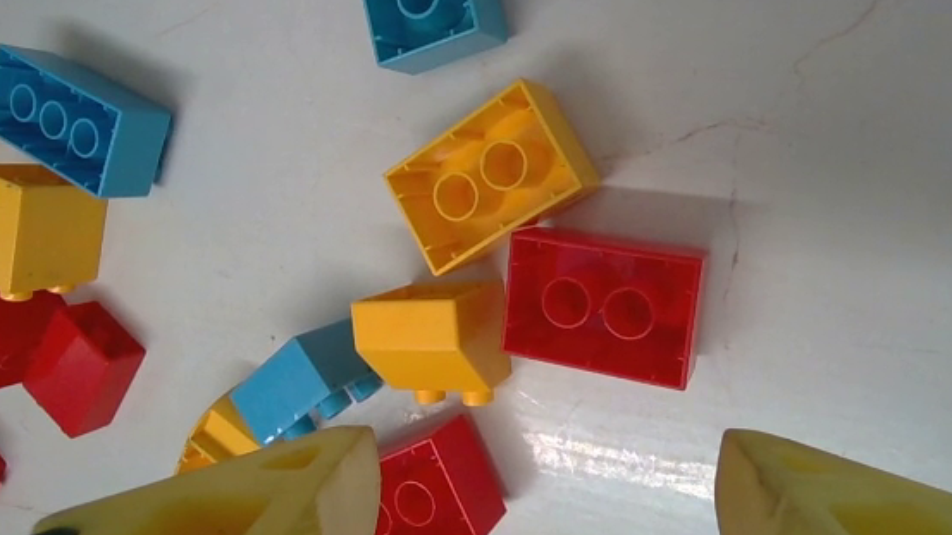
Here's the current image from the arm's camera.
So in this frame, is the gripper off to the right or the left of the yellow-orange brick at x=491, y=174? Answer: right
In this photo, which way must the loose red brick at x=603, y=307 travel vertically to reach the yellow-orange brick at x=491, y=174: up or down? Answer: up
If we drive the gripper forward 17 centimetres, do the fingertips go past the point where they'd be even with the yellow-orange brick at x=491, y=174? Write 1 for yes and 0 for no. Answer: 1
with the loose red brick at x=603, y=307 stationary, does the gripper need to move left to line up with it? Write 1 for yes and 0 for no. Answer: 0
